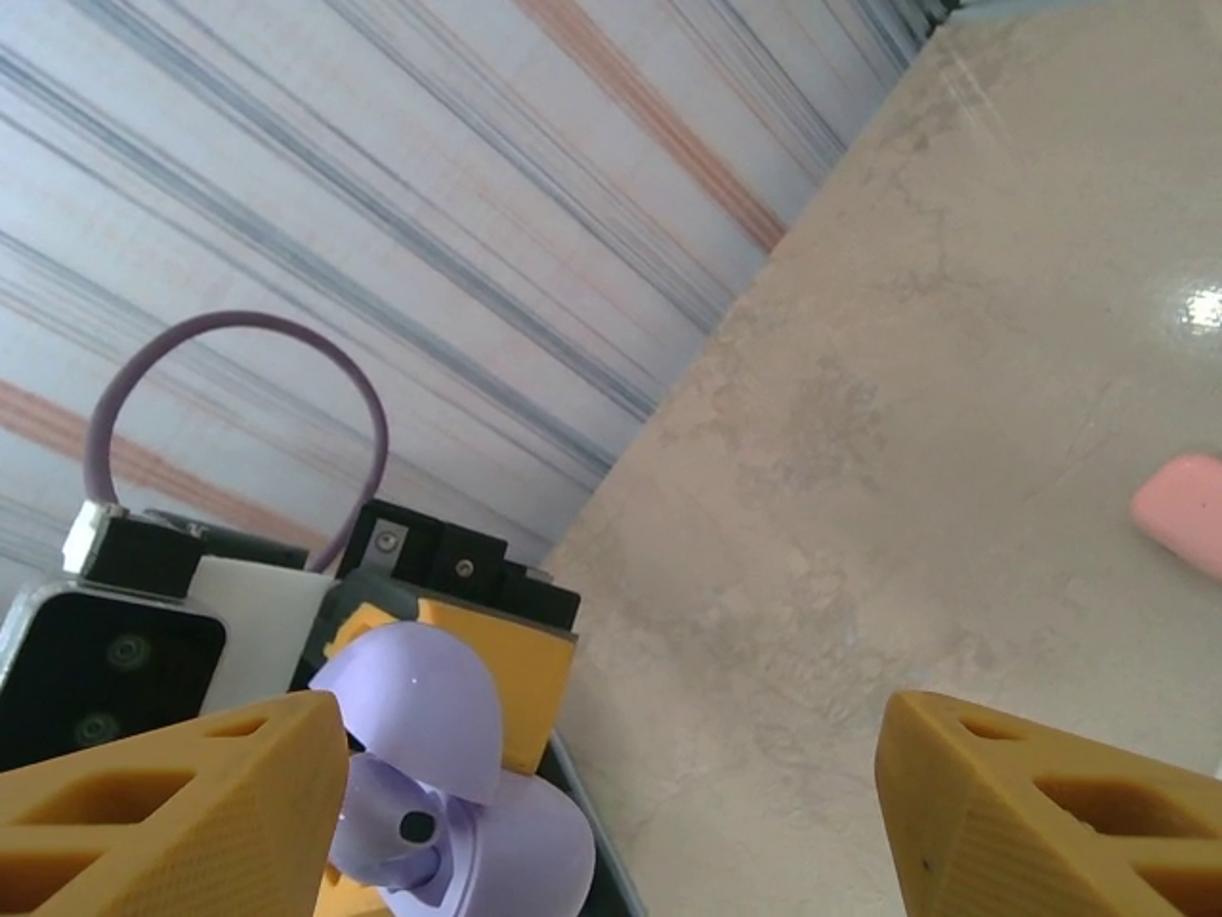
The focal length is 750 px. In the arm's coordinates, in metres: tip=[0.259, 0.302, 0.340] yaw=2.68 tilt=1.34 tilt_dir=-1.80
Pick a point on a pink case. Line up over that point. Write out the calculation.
Pink case: pixel (1177, 505)
Spot straight below the gripper: below the picture
Offset right in the picture ≈ 0.067 m
Offset up in the picture ≈ 0.184 m
Picture right, in the arm's axes = (cos(yaw), sin(yaw)) = (cos(2.68), sin(2.68)) = (-0.895, 0.445)
Picture up, in the arm's axes = (-sin(yaw), cos(yaw)) = (-0.445, -0.895)
Move = offset right × picture right + offset up × picture up = 0.067 × (-0.895, 0.445) + 0.184 × (-0.445, -0.895) = (-0.142, -0.135) m
New position = tip + move = (0.259, 0.302) + (-0.142, -0.135) = (0.117, 0.167) m
Distance to move = √((-0.142)² + (-0.135)²) = 0.196 m
Lined up before the move (within 0.02 m)? 0.196 ≥ 0.02, so no
